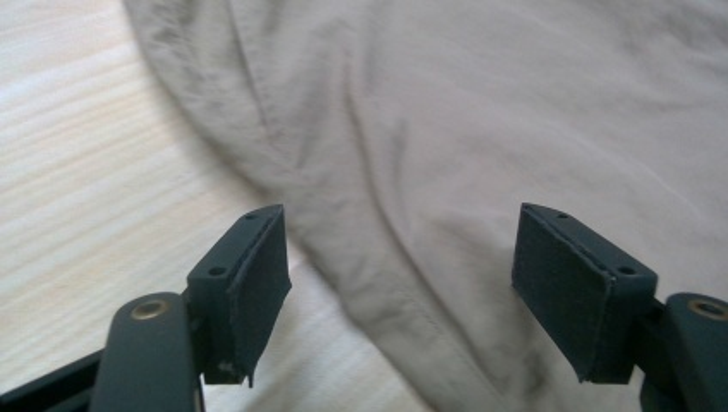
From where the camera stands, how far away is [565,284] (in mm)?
74

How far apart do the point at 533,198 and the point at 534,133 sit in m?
0.03

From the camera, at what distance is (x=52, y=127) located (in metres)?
0.14

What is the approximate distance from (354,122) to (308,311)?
0.07 metres

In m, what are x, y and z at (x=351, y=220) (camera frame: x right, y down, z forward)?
(-0.004, 0.004, 0.109)

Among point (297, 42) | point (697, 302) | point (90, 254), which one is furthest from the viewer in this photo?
point (297, 42)

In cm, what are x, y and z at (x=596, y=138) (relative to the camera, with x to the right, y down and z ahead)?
(9.3, -2.7, 14.8)

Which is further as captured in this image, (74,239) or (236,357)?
(74,239)

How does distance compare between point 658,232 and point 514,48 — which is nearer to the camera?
point 658,232

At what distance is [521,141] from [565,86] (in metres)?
0.05

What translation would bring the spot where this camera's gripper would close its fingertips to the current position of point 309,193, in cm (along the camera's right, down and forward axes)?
(-2.6, -1.1, 0.0)

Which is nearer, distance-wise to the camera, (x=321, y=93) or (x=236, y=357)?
(x=236, y=357)

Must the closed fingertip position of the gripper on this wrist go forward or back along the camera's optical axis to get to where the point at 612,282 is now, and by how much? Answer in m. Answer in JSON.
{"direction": "back", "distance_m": 0.050}

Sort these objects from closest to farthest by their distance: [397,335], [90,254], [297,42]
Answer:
[397,335]
[90,254]
[297,42]

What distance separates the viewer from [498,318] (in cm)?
9.6

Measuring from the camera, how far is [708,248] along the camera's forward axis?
0.12 meters

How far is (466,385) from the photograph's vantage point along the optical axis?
3.52 inches

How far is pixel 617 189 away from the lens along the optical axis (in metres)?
0.13

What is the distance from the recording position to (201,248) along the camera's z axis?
12.5cm

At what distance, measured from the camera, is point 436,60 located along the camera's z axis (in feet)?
0.53

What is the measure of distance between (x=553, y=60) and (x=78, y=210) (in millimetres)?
204

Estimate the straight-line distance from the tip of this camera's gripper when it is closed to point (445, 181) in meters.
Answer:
0.03

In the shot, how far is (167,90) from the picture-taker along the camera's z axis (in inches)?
6.10

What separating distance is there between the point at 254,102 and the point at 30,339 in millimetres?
99

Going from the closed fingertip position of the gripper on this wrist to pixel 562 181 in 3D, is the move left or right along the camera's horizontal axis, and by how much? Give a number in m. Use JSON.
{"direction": "right", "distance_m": 0.061}

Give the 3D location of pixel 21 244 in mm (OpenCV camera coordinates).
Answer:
(-112, 12, 120)

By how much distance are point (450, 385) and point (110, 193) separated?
0.13 metres
